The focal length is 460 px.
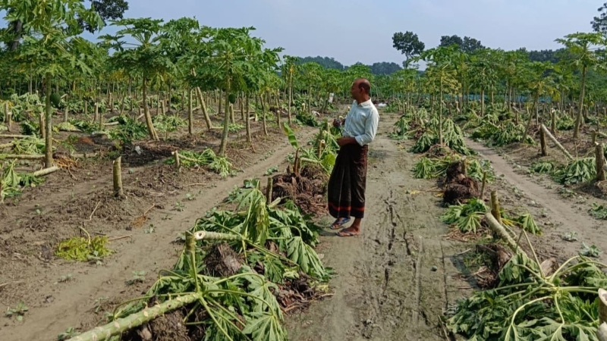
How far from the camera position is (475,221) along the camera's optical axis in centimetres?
707

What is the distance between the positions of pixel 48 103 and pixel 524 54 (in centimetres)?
2749

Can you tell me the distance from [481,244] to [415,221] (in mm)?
1609

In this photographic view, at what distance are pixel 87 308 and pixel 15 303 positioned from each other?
29.8 inches

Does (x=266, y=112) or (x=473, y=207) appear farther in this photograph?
(x=266, y=112)

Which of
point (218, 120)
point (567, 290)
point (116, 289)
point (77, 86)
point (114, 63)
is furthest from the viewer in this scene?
point (77, 86)

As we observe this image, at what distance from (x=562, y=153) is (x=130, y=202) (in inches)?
530

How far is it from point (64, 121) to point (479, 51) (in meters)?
24.6

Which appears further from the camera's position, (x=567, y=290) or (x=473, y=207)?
(x=473, y=207)

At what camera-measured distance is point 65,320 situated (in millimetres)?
4496

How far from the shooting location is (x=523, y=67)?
80.5 ft

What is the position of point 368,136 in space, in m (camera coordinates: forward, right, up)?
(6.39, 0.90, 0.47)

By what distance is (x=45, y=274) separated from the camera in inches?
214

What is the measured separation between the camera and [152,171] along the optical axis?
402 inches

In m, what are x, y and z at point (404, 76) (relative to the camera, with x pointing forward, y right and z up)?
(31.23, 6.89, 6.42)

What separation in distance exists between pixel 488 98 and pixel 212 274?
4117cm

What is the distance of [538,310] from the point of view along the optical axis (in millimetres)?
3945

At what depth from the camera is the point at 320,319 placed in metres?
4.51

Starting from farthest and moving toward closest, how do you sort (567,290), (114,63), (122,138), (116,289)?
(122,138), (114,63), (116,289), (567,290)

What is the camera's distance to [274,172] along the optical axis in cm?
1168

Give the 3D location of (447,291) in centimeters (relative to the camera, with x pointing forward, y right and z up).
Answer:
(516, 161, -136)

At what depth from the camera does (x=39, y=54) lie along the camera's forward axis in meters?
8.61

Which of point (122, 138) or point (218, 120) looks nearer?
point (122, 138)
